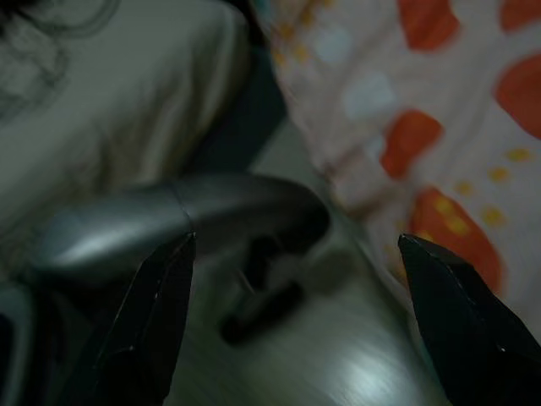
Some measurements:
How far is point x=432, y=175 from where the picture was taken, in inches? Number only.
7.4

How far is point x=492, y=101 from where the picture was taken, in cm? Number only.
18.2

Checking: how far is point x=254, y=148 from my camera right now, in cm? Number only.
77.4

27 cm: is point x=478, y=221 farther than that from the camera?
No

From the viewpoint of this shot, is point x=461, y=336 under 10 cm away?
Yes

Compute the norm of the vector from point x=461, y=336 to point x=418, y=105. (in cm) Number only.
16.8

